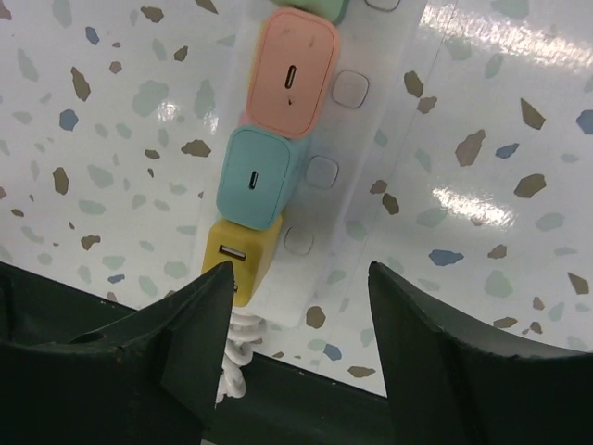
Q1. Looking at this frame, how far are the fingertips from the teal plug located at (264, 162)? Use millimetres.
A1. 47 millimeters

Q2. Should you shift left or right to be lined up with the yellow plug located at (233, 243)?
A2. Left

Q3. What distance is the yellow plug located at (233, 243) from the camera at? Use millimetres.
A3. 161 millimeters

